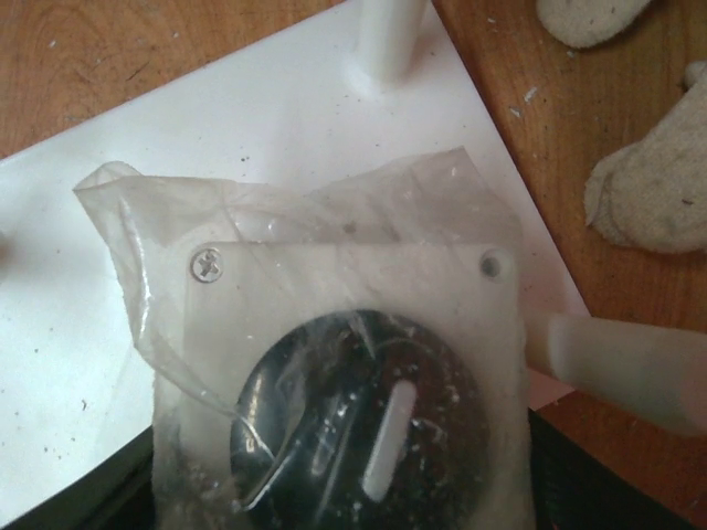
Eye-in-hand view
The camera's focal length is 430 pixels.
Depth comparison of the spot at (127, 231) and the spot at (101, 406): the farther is the spot at (101, 406).
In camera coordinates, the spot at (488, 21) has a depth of 0.130 meters.
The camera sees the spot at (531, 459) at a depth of 0.071 meters.
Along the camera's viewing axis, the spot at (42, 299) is 0.115 meters out.
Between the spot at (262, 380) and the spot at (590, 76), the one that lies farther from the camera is the spot at (590, 76).
